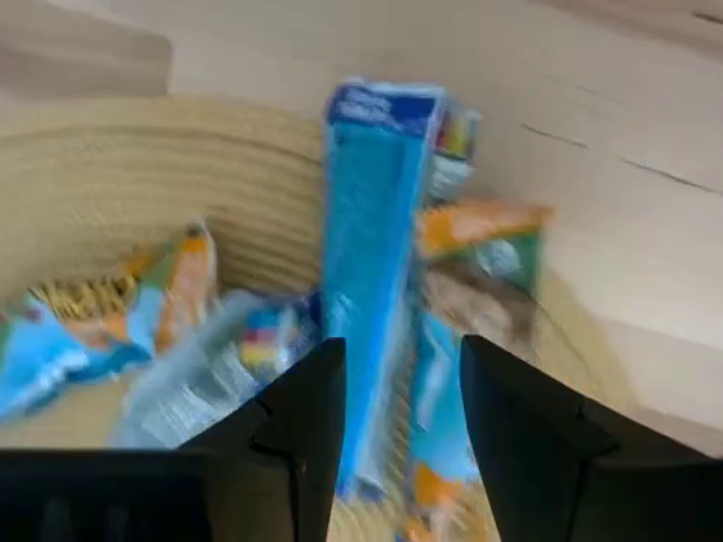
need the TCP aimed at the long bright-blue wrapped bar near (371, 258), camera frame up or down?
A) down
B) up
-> B
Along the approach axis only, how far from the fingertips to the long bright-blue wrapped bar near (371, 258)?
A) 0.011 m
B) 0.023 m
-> B
